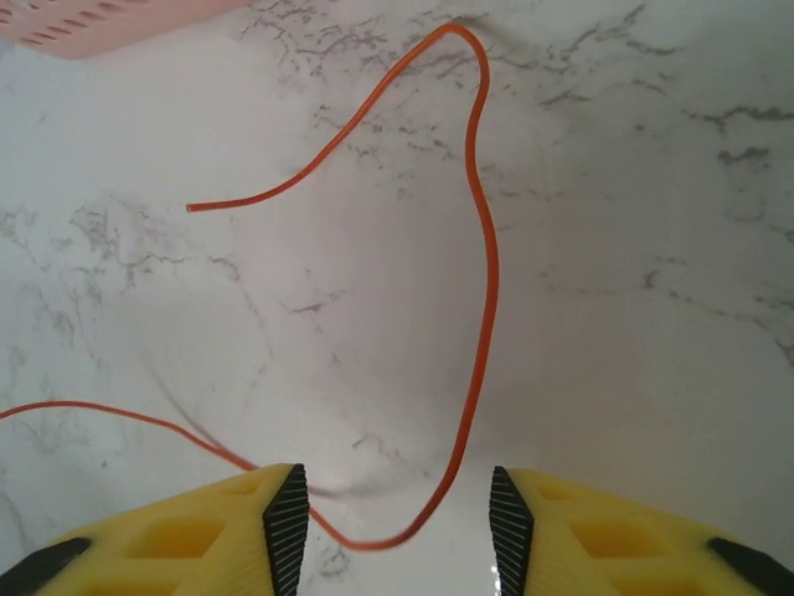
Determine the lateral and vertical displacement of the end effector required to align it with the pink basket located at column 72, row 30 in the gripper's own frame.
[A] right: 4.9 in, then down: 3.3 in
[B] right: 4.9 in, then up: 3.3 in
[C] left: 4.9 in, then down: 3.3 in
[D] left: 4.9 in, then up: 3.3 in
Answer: [D]
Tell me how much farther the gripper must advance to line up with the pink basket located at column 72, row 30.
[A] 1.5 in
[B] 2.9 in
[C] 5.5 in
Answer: [C]
